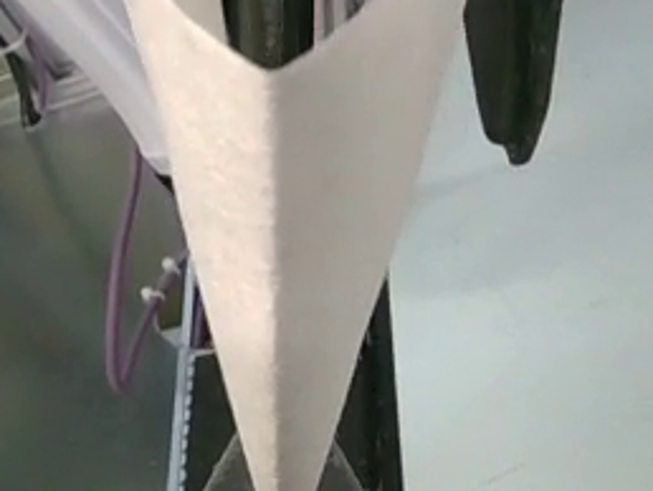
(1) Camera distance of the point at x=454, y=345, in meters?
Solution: 0.608
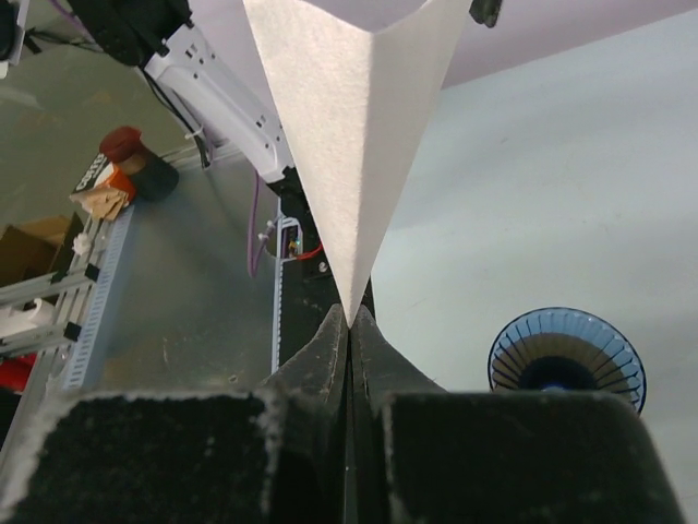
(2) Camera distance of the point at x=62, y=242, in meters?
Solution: 1.131
